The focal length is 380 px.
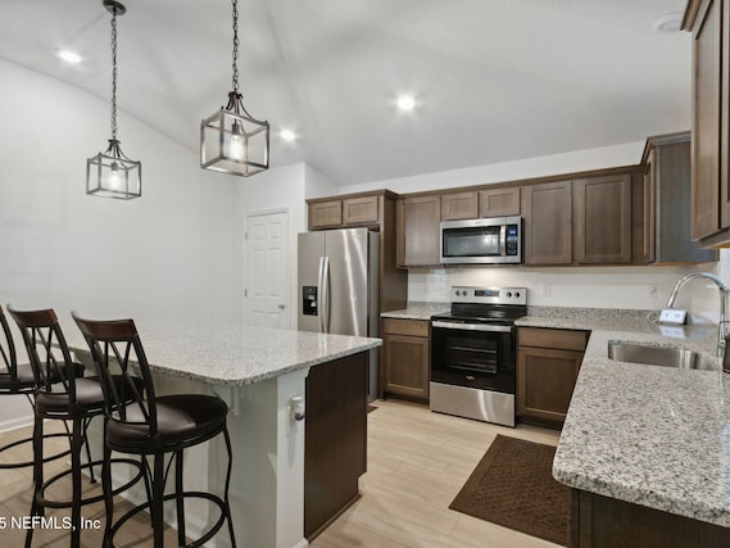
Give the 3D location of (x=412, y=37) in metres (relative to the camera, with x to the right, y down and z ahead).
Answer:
(0.33, -1.61, 2.57)

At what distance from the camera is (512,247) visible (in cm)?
347

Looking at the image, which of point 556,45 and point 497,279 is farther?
point 497,279

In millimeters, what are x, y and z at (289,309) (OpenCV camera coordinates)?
(-946, 452, 4735)

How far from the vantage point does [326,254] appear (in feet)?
13.4

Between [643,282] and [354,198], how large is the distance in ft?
9.34

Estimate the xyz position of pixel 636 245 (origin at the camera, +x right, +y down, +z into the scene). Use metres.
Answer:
(2.22, -0.23, 3.04)

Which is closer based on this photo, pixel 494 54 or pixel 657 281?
pixel 494 54

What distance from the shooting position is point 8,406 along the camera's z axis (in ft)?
10.7

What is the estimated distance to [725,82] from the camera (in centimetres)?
91

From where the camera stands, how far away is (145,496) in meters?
2.14

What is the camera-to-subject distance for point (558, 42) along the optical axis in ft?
7.79

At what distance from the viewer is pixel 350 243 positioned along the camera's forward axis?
3.92 meters

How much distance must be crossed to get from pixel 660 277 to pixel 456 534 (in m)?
2.74

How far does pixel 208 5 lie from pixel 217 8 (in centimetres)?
6

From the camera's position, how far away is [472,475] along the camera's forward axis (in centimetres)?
246

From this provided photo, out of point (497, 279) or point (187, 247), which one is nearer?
point (497, 279)

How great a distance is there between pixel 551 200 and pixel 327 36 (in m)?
2.31

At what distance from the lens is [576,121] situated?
10.2 ft

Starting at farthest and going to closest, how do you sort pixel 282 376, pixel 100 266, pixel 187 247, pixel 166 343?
pixel 187 247, pixel 100 266, pixel 166 343, pixel 282 376

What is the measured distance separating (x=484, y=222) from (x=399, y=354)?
1.56 metres

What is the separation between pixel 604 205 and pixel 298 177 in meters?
3.25

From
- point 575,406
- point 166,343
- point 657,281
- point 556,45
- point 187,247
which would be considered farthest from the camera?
point 187,247
